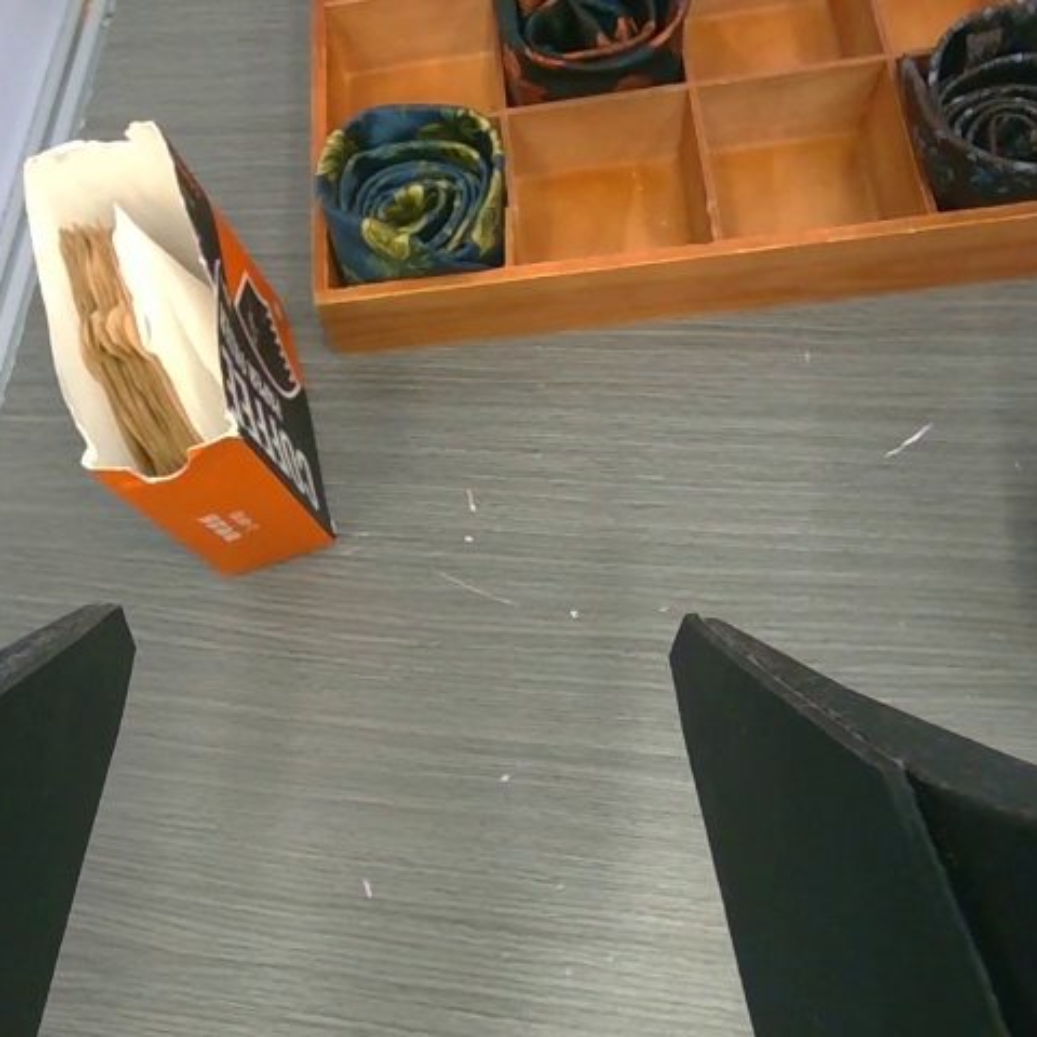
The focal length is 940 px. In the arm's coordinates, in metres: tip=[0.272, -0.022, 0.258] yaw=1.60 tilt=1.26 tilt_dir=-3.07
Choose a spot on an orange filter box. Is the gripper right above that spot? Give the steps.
Orange filter box: pixel (186, 357)
Spot straight below the gripper: (487, 794)
Offset right in the image ≈ -0.093 m
Offset up in the image ≈ 0.136 m
Image right, in the arm's axes = (cos(yaw), sin(yaw)) = (cos(1.60), sin(1.60)) = (-0.029, 1.000)
Image up, in the arm's axes = (-sin(yaw), cos(yaw)) = (-1.000, -0.029)
Move = offset right × image right + offset up × image up = -0.093 × (-0.029, 1.000) + 0.136 × (-1.000, -0.029) = (-0.133, -0.097) m
New position = tip + move = (0.272, -0.022) + (-0.133, -0.097) = (0.139, -0.119) m
Distance to move = √((-0.133)² + (-0.097)²) = 0.165 m
Lined up (within 0.02 m)? 0.165 ≥ 0.02, so no
